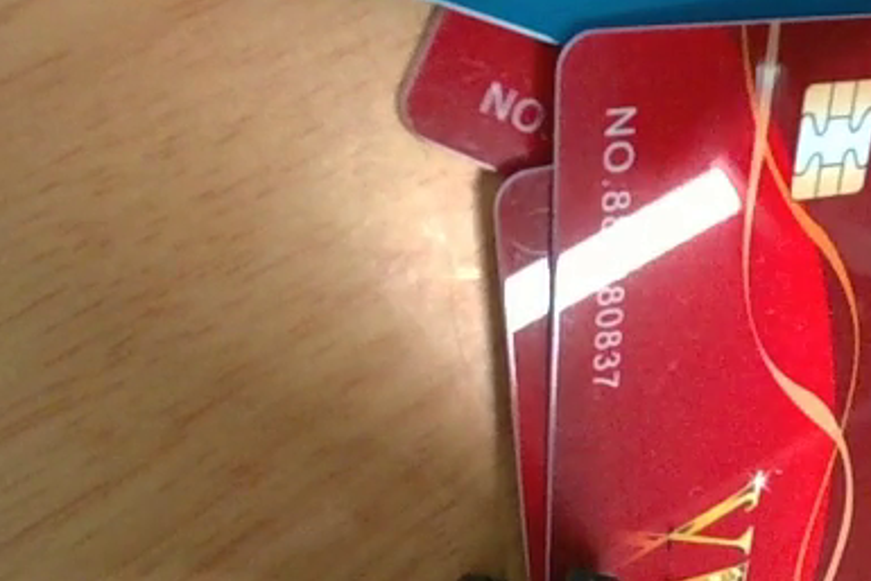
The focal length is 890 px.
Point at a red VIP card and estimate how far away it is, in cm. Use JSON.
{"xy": [476, 98], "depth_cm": 6.9}
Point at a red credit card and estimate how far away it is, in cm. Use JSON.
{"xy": [777, 308], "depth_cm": 8.8}
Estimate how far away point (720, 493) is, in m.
0.097
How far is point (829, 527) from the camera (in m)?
0.107
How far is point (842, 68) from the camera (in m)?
0.078
